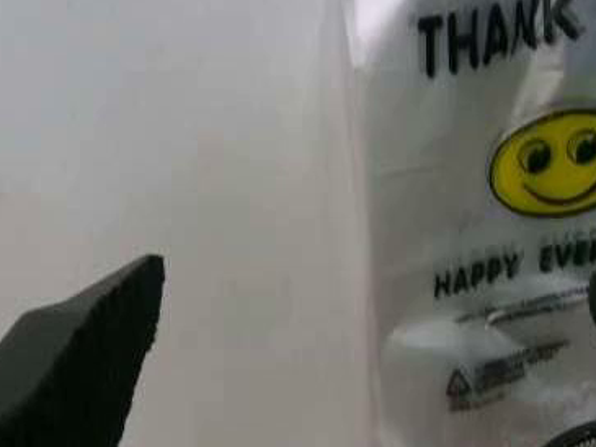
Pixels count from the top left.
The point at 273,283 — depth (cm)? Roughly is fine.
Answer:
41 centimeters, roughly.
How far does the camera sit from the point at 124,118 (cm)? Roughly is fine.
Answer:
Close to 38 centimeters.
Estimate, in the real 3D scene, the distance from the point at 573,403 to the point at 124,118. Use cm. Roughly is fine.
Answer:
approx 39 centimeters
